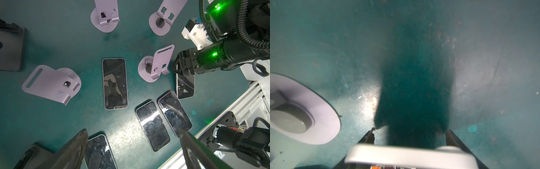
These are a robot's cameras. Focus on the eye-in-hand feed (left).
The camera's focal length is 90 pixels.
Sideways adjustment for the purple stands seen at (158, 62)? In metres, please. Right 0.069 metres.
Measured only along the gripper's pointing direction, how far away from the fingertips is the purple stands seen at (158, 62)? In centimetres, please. Roughly 17.7 centimetres.
